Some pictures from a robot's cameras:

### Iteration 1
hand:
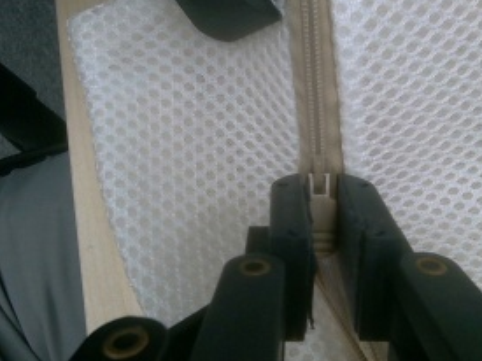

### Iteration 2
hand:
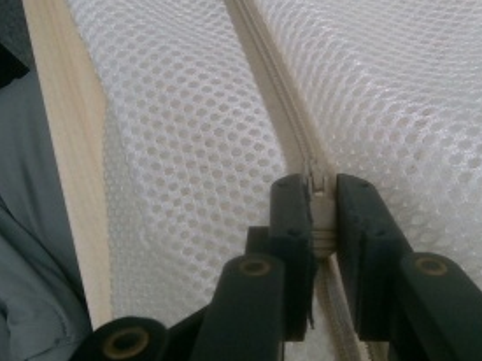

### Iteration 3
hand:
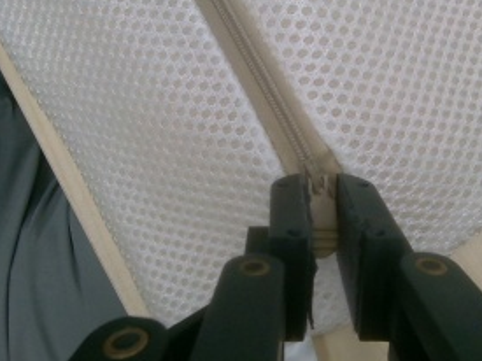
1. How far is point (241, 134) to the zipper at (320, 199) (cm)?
3 centimetres
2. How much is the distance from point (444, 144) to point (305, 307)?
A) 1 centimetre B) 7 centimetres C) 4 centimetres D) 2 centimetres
B
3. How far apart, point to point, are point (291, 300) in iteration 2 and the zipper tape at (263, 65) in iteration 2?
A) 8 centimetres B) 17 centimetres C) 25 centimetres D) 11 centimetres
A
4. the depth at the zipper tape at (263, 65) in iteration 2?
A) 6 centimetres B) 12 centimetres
B
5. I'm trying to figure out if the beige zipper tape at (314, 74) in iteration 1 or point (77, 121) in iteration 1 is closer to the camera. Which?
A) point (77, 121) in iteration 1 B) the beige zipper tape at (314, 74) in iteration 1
B
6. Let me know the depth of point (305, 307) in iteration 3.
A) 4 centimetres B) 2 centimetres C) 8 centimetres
C
